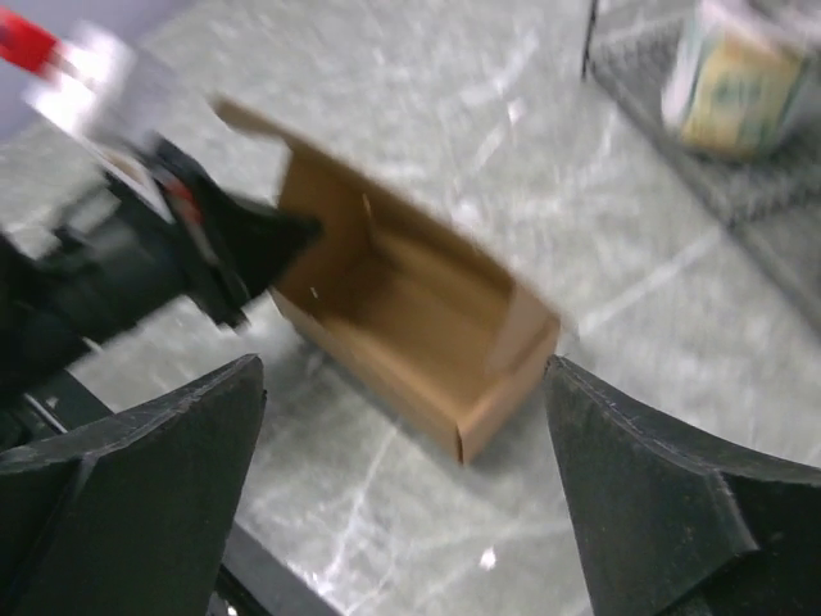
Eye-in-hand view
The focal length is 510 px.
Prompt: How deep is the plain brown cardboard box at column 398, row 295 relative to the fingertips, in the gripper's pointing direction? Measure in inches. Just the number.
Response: 6.7

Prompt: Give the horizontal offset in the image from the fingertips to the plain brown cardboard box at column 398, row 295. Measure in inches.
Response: 0.5 to the left

